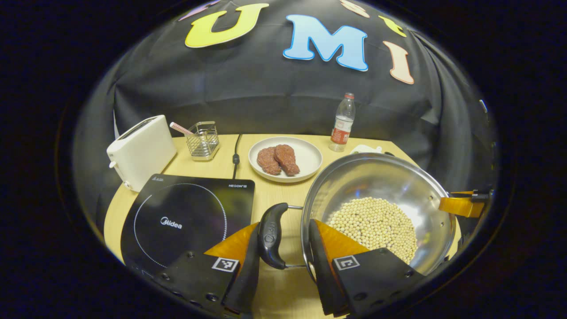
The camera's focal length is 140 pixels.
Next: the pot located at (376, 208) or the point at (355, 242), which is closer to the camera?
The point at (355, 242) is closest.
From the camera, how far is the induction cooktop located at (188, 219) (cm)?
Depth: 18.1 cm.
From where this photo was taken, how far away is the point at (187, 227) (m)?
Roughly 0.168 m from the viewpoint.
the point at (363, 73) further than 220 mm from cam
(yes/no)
yes
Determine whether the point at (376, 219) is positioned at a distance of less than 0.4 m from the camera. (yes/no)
yes
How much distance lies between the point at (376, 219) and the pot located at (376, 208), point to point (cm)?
2.9 cm or so.
